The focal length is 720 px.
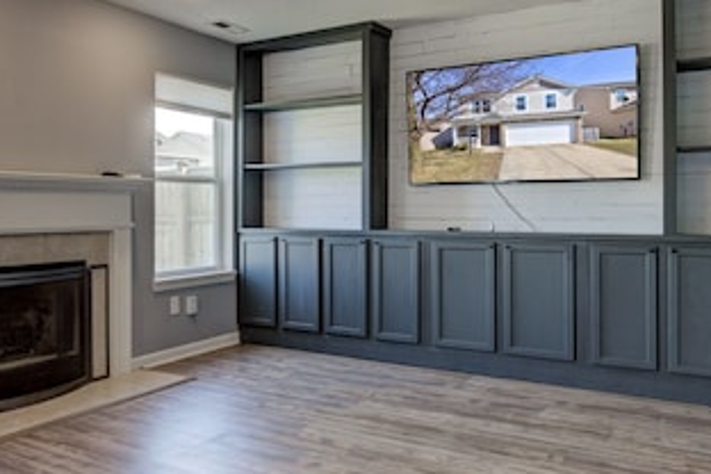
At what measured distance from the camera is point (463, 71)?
17.4ft

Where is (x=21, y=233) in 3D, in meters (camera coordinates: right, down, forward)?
(-1.90, -0.02, 3.85)

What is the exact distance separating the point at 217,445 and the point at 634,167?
10.3 ft

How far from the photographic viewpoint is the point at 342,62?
5737mm

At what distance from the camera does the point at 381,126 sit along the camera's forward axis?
5.56m

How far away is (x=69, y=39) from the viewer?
166 inches

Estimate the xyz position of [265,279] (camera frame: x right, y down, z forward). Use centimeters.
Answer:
(-75, 33, 577)

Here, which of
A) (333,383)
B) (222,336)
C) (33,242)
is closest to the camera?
(33,242)

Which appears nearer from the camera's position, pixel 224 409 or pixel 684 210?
pixel 224 409

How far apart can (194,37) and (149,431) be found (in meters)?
3.11

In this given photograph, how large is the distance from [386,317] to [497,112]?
1663 mm

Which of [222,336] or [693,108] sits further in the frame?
[222,336]

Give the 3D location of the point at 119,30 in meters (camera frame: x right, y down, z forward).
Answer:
(-1.60, -1.40, 4.61)

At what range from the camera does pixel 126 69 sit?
184 inches

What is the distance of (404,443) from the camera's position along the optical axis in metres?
3.56

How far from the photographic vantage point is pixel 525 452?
352cm

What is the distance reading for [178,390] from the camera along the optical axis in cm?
430

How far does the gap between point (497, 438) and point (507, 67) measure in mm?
2638

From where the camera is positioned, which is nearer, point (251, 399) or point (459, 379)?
point (251, 399)

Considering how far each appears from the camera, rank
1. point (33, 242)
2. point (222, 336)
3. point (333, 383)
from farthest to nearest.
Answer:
point (222, 336), point (333, 383), point (33, 242)

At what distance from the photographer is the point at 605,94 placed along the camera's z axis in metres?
4.86

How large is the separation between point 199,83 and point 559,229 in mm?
2822

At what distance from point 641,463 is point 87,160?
344 centimetres
